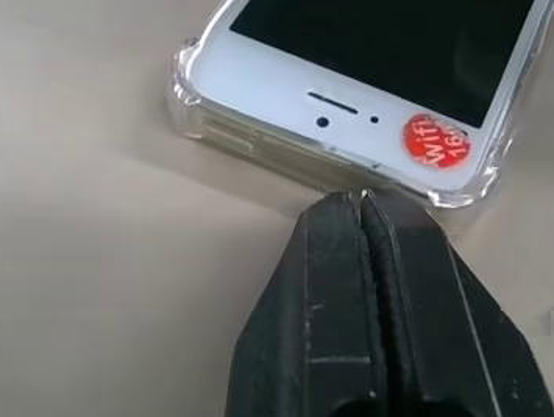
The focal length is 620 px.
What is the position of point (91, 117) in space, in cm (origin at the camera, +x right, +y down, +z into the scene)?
(-3.4, -1.7, 11.4)

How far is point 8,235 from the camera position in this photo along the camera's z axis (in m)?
0.102

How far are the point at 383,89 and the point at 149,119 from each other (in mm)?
43

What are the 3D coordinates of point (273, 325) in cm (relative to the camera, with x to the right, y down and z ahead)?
(0.0, 1.3, 6.6)

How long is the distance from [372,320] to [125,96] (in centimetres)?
7.3

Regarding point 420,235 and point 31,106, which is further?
point 31,106

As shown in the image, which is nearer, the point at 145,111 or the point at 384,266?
the point at 384,266

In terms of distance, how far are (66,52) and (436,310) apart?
91mm

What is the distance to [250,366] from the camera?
0.064 meters

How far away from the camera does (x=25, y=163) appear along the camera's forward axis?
109 mm

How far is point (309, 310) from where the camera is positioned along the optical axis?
0.217 ft

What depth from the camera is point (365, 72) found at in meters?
0.112

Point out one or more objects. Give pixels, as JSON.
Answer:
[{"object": "clear plastic phone case", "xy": [184, 99]}]

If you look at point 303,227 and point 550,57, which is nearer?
point 303,227

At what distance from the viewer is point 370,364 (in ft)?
0.199

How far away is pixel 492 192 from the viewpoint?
0.351 feet

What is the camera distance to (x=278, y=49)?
114mm
